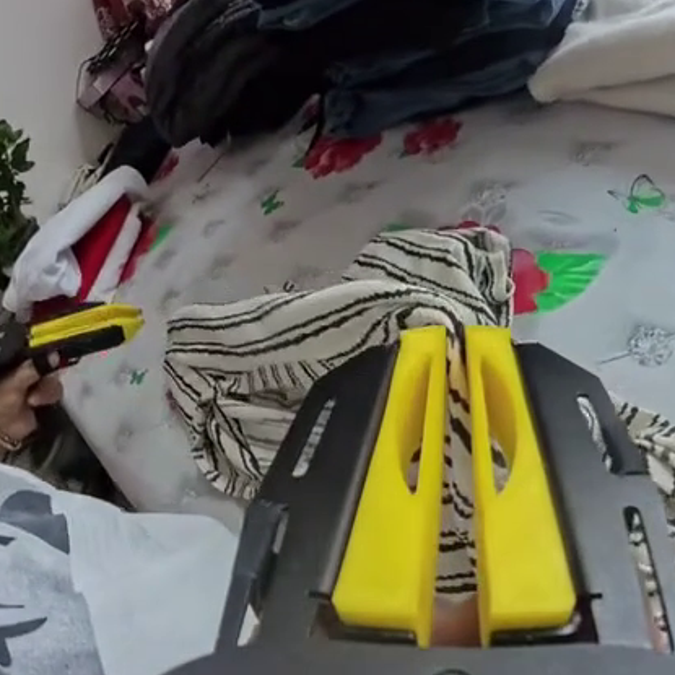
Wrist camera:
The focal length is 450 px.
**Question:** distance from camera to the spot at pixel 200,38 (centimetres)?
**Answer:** 73

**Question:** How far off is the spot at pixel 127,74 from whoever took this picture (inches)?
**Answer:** 54

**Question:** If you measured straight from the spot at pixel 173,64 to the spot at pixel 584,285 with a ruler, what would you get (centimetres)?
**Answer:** 85

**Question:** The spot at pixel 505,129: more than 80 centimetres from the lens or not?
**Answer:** No

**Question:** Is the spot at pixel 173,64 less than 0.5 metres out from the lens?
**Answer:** No

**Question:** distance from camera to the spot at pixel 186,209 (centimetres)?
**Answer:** 98

